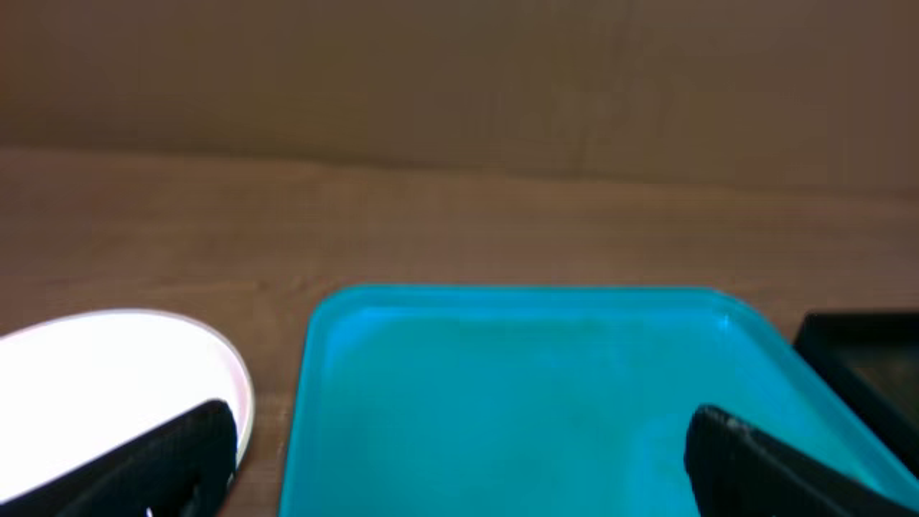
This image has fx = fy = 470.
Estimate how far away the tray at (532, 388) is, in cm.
35.5
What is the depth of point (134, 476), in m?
0.07
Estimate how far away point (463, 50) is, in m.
0.56
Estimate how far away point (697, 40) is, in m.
0.59
